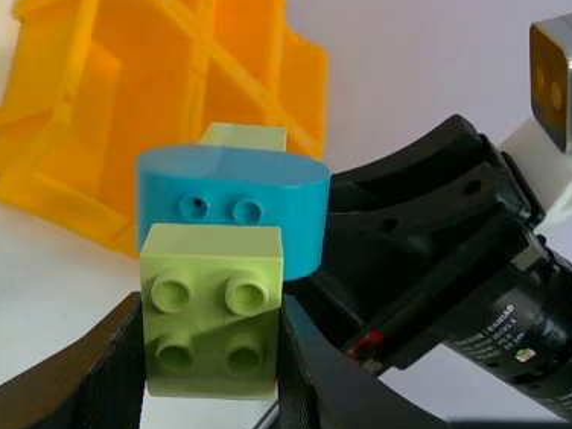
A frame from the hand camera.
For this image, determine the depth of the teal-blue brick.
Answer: 15.8 centimeters
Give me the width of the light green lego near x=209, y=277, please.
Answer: 3.0 centimeters
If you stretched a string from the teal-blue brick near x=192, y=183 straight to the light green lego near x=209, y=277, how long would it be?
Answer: 3.7 centimeters
